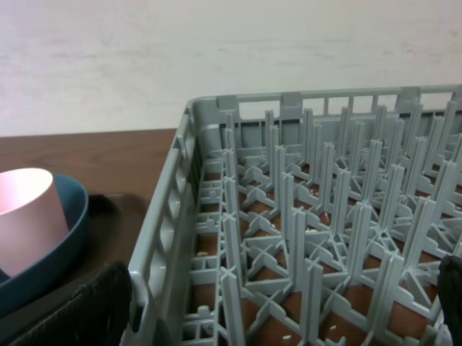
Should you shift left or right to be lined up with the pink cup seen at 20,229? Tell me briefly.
Left, I think.

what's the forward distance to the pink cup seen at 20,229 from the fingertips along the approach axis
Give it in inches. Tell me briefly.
About 5.4 inches along the axis.

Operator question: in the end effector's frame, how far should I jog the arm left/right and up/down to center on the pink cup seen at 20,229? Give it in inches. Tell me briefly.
Move 8.4 inches left and 3.1 inches down.

